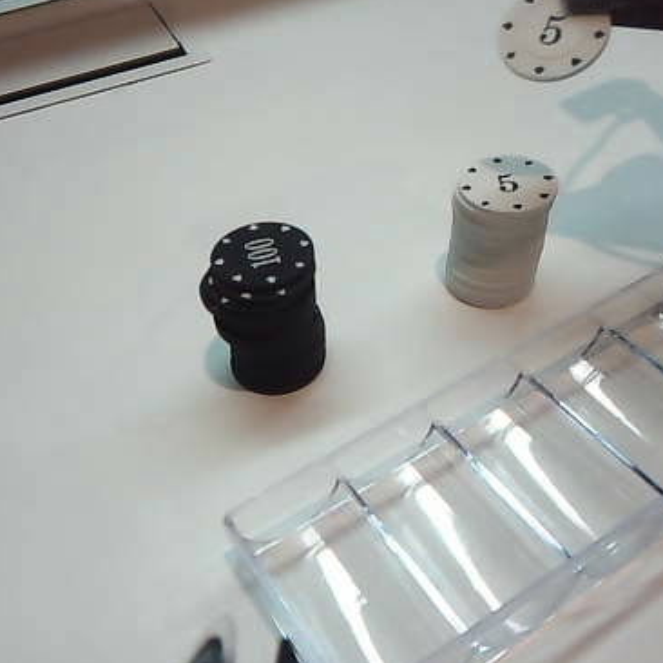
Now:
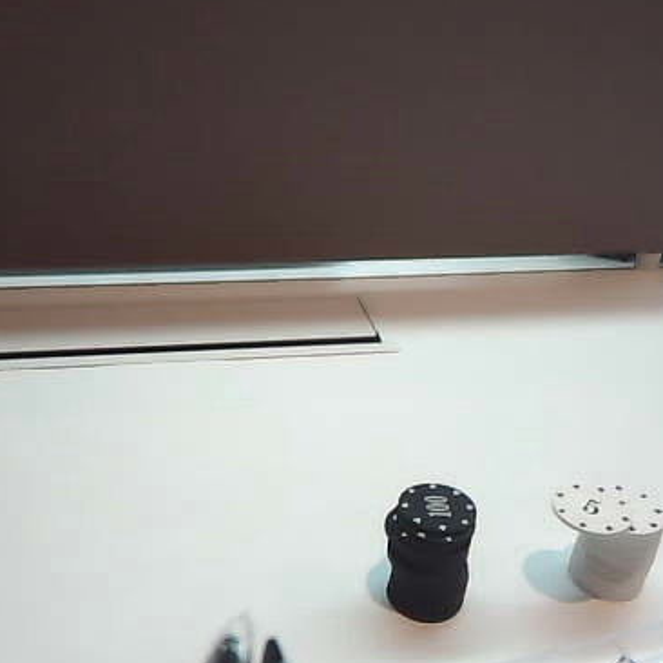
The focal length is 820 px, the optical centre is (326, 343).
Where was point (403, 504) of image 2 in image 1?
[217, 261]
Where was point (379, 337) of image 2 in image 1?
[183, 49]
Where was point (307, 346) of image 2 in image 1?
[94, 80]
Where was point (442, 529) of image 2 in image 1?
[272, 282]
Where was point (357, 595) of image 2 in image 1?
[196, 382]
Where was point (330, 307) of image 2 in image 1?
[118, 22]
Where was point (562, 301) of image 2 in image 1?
out of view
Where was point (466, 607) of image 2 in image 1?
[331, 358]
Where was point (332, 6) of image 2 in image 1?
out of view
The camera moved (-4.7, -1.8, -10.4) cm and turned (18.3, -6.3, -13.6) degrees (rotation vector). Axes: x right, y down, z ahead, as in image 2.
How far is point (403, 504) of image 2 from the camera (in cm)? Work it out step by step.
In image 1: (217, 261)
Lens distortion: small
Corrected for the turn = (217, 261) rotated by (-18.3, 6.3, 13.6) degrees = (298, 510)
Shift in x = 298 - 403 = -105 px
Pixels from centre = 298 - 326 = -28 px
Depth = (focal length * move right - pixels from centre * move ahead) / shift = (820 * (-4.7) - (-28) * (-10.4)) / (-105) = (-3854 - 291.2) / (-105) = -4145.2 / (-105) = 39.5 cm
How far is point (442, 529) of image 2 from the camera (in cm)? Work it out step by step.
In image 1: (272, 282)
Lens distortion: small
Corrected for the turn = (272, 282) rotated by (-18.3, 6.3, 13.6) degrees = (346, 545)
Shift in x = 346 - 442 = -96 px
Pixels from centre = 346 - 326 = 20 px
Depth = (focal length * move right - pixels from centre * move ahead) / shift = (820 * (-4.7) - 20 * (-10.4)) / (-96) = (-3854 - (-208)) / (-96) = -3646 / (-96) = 38.0 cm
